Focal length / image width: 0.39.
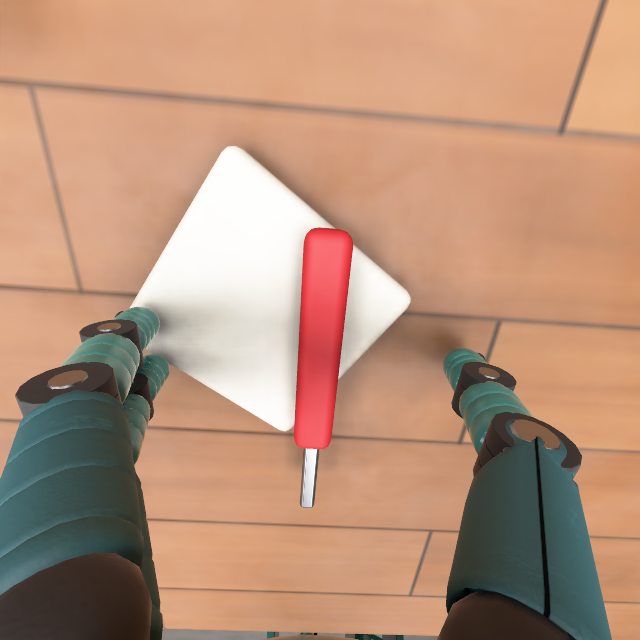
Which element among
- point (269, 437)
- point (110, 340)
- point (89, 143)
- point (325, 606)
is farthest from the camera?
point (325, 606)

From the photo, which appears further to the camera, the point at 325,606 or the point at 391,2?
the point at 325,606

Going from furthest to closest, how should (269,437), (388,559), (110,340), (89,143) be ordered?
(388,559) → (269,437) → (89,143) → (110,340)

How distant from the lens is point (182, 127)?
0.352 ft

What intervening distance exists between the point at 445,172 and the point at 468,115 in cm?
2.1

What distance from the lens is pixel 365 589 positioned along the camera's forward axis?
0.716 feet

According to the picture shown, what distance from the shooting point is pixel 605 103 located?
0.346 ft

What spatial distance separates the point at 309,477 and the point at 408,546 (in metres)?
0.125

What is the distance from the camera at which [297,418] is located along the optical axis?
0.123 metres

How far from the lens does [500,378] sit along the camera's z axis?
4.02 inches

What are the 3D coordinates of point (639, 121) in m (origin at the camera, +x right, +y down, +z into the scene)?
(0.126, -0.078, 0.108)

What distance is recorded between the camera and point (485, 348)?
0.143m

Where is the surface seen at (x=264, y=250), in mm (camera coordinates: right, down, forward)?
(-23, -29, 112)

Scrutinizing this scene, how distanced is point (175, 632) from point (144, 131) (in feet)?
9.054

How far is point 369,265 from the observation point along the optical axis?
116mm

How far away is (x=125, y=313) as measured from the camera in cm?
10.8

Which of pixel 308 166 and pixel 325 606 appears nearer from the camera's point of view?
pixel 308 166

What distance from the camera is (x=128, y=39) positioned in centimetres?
9.8

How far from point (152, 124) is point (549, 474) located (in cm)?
16.7

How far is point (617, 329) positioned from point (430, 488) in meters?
0.138

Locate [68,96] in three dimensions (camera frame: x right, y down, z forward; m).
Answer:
(-0.095, -0.084, 0.103)

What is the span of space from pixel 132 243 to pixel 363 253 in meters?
0.103

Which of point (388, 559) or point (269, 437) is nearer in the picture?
point (269, 437)
